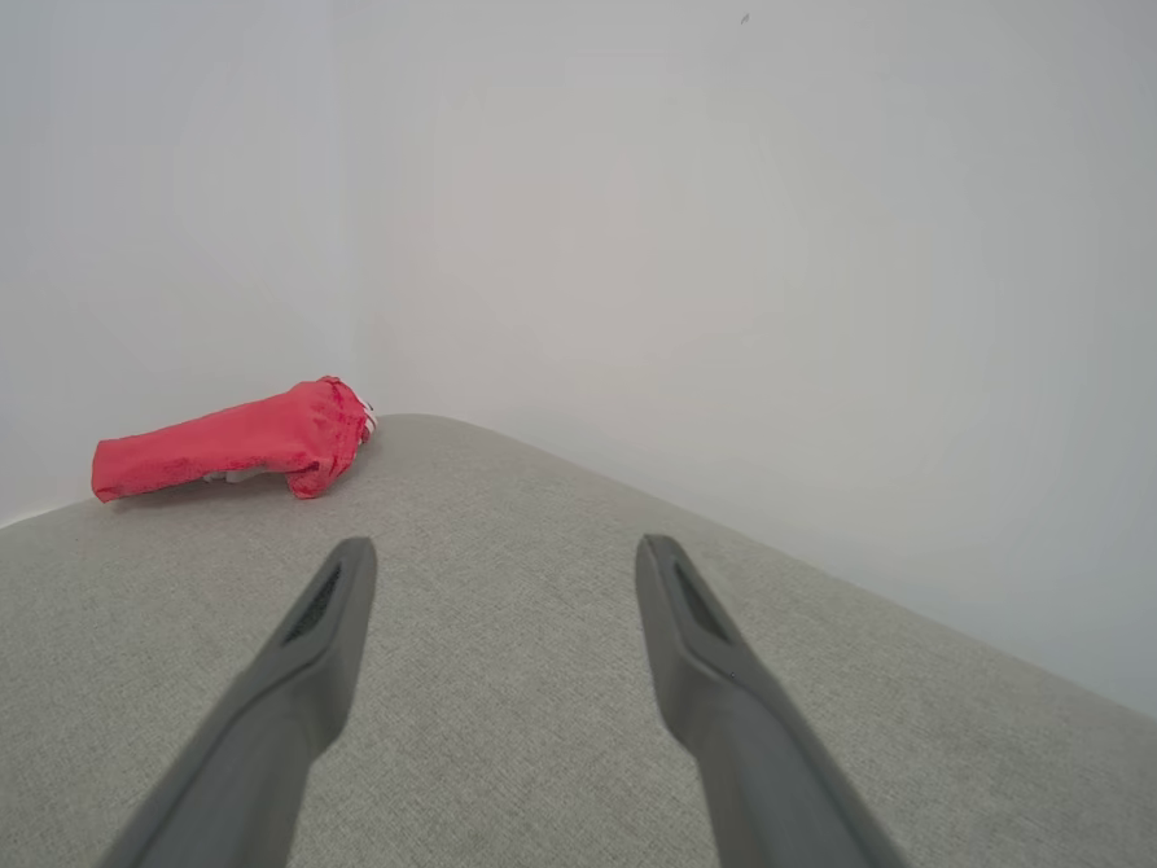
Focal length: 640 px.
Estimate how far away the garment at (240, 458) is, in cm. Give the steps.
True span: about 20.2 cm
Edge pixels: (101, 500), (373, 420)
Span in pixels = sqrt((373 - 101)^2 + (500 - 420)^2) = 284 px
Distance from the camera = focal length * true span / span in pixels = 640 * 20.2 / 284 = 45.5 cm
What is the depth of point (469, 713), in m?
0.28
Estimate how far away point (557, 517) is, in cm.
43.8
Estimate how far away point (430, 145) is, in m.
0.74
